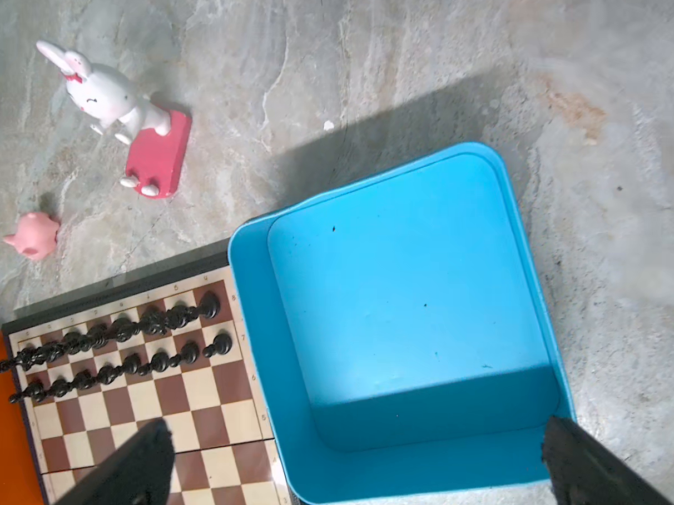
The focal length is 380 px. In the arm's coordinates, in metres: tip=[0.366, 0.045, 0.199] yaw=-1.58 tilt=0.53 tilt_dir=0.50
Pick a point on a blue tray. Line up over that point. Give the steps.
Blue tray: pixel (402, 343)
Going straight down, the gripper lands at: (423, 297)
Offset right in the picture ≈ -0.015 m
Offset up in the picture ≈ -0.033 m
Picture right, in the arm's axes = (cos(yaw), sin(yaw)) = (cos(-1.58), sin(-1.58)) = (-0.009, -1.000)
Picture up, in the arm's axes = (-sin(yaw), cos(yaw)) = (1.000, -0.009)
Move = offset right × picture right + offset up × picture up = -0.015 × (-0.009, -1.000) + (-0.033) × (1.000, -0.009) = (-0.033, 0.015) m
New position = tip + move = (0.366, 0.045) + (-0.033, 0.015) = (0.333, 0.060) m
Length of the move = √((-0.033)² + 0.015²) = 0.036 m
Lined up already (within 0.02 m)? 0.036 ≥ 0.02, so no
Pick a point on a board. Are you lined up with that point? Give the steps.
Board: pixel (232, 493)
Going straight down, the gripper lands at: (423, 297)
Offset right in the picture ≈ -0.157 m
Offset up in the picture ≈ -0.160 m
Picture right, in the arm's axes = (cos(yaw), sin(yaw)) = (cos(-1.58), sin(-1.58)) = (-0.009, -1.000)
Picture up, in the arm's axes = (-sin(yaw), cos(yaw)) = (1.000, -0.009)
Move = offset right × picture right + offset up × picture up = -0.157 × (-0.009, -1.000) + (-0.160) × (1.000, -0.009) = (-0.159, 0.158) m
New position = tip + move = (0.366, 0.045) + (-0.159, 0.158) = (0.207, 0.203) m
Length of the move = √((-0.159)² + 0.158²) = 0.224 m
Lined up (within 0.02 m)? 0.224 ≥ 0.02, so no
